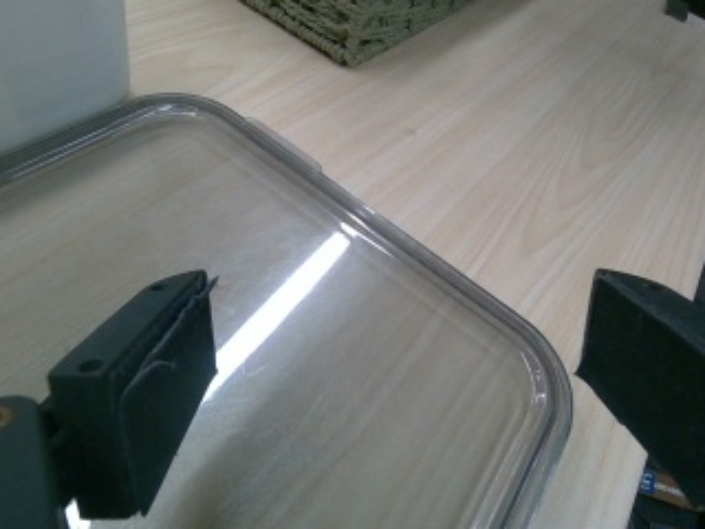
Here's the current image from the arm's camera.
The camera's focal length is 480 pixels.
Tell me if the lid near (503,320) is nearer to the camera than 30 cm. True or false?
True.
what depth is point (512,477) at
Approximately 14.4 cm.
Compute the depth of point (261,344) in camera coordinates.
Approximately 15.2 cm.
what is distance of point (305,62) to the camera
Approximately 25.1 cm.
